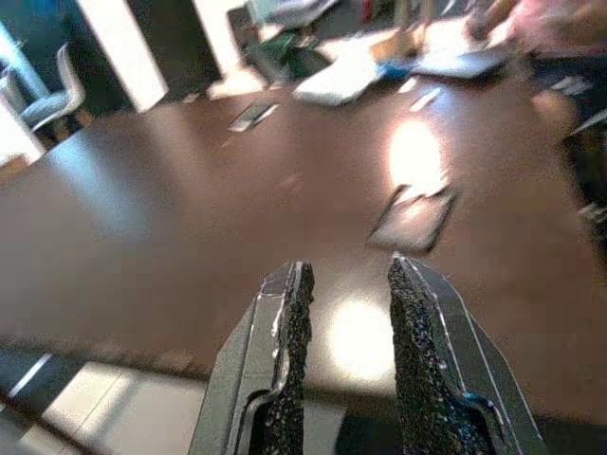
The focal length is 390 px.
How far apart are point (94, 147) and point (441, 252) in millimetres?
828

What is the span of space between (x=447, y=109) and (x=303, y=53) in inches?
25.85

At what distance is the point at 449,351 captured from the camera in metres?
0.072

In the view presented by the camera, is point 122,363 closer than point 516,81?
Yes

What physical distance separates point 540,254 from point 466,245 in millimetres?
51

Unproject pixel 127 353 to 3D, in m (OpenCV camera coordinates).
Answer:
(-0.150, 0.107, 0.324)

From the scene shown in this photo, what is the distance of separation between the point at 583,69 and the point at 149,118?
997mm

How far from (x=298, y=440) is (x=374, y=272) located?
0.246 m

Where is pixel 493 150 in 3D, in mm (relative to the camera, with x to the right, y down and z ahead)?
(199, -81, 406)

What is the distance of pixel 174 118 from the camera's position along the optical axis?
0.867 m

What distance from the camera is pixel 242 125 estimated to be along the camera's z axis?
72.1 cm

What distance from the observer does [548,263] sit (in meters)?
0.269

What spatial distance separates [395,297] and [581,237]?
252 millimetres

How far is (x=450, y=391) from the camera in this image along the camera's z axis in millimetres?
66

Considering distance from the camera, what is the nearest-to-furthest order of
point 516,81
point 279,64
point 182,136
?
1. point 516,81
2. point 182,136
3. point 279,64

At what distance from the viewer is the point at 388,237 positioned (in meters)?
0.341

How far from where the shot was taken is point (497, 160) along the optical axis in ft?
1.267

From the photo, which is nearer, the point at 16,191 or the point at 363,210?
the point at 363,210

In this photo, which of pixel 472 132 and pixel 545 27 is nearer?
pixel 472 132

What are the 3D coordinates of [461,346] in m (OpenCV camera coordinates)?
(0.030, 0.023, 0.073)

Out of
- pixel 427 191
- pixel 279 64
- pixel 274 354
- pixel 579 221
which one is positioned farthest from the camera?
pixel 279 64

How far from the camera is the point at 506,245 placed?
11.56 inches

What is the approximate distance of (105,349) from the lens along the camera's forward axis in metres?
0.335
